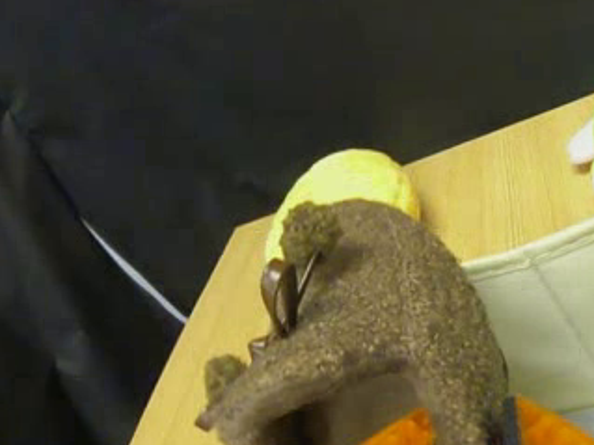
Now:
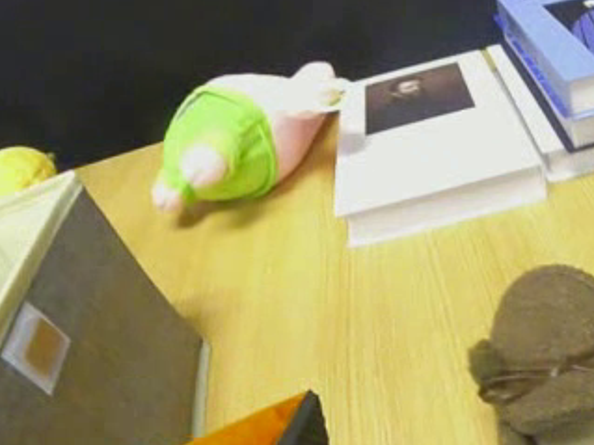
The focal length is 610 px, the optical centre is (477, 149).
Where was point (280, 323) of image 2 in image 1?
out of view
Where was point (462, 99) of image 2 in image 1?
out of view
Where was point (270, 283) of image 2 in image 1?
out of view
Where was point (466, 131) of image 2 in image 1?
out of view
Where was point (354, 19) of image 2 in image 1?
out of view
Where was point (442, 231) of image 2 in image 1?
out of view
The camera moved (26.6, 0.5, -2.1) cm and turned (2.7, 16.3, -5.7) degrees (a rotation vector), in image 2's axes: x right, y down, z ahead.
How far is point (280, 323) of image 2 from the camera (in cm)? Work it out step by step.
Match in image 1: out of view, so can't triangulate
Depth by eye ≈ 39.5 cm
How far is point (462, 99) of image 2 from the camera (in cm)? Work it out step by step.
Match in image 1: out of view, so can't triangulate
Depth by eye ≈ 58.2 cm
